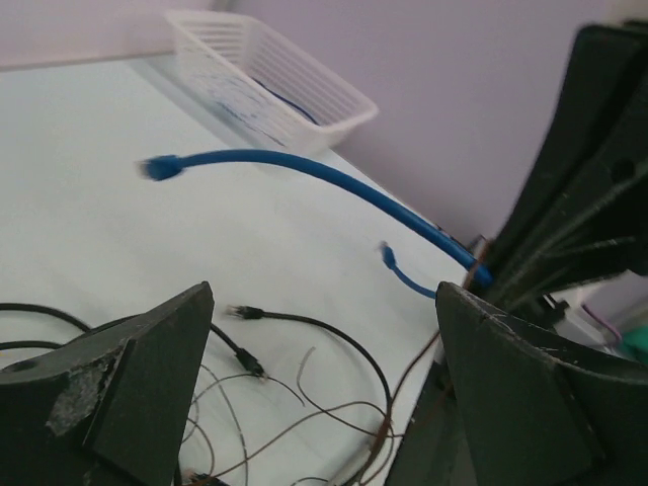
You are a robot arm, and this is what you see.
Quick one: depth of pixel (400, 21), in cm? 71 cm.
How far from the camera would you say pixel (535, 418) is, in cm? 8 cm.
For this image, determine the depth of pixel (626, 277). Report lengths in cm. 70 cm.
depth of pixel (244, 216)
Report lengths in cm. 55 cm.
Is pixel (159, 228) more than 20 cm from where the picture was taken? Yes.
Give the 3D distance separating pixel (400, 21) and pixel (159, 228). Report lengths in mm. 558 mm.
